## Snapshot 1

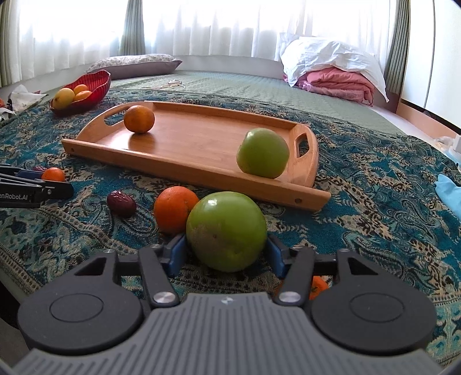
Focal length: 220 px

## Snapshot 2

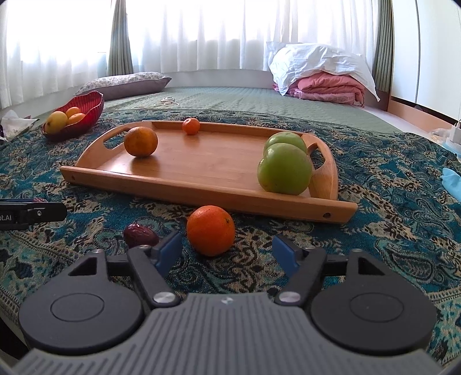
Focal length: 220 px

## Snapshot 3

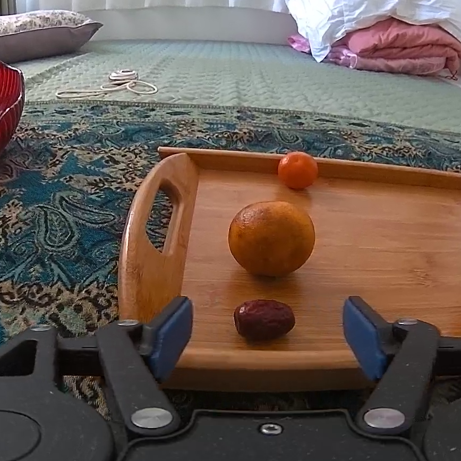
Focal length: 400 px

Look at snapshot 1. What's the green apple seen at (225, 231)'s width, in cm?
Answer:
A grasp on the green apple seen at (225, 231) requires a jaw opening of about 4.5 cm.
